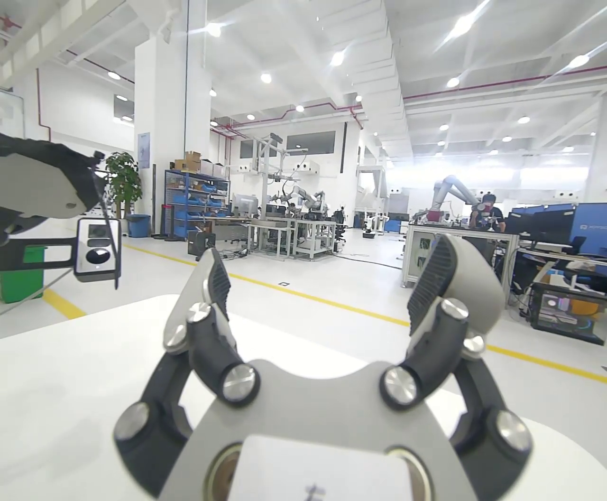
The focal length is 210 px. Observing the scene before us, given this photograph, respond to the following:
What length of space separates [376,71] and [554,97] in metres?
3.83

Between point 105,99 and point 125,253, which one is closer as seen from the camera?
point 125,253

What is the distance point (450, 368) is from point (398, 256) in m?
5.17

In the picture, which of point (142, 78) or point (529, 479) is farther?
point (142, 78)

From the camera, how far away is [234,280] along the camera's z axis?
9.001 feet

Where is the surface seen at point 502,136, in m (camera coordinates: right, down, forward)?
(4.686, -2.524, 5.470)

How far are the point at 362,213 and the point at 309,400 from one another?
668.8 centimetres

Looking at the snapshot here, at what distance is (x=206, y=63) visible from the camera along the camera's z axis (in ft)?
16.29

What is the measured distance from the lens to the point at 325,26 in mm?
3519

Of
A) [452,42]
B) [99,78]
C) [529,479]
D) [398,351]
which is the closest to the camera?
[529,479]

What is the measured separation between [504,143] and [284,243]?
6235mm

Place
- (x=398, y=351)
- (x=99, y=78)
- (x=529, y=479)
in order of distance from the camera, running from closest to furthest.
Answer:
1. (x=529, y=479)
2. (x=398, y=351)
3. (x=99, y=78)

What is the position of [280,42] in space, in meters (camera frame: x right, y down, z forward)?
(-0.827, -3.883, 4.275)

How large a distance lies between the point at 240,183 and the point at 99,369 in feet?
19.36

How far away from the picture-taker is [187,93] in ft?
15.17

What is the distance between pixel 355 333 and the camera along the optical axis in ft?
5.87

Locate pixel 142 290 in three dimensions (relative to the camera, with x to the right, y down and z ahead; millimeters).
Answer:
(-1890, 592, 2225)

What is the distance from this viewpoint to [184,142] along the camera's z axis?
4698 mm

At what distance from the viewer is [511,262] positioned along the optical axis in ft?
8.29

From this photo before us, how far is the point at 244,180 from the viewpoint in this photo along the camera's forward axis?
225.21 inches

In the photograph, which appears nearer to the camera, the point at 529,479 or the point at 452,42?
the point at 529,479

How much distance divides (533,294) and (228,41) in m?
6.64

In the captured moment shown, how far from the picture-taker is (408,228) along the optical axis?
309.7 cm
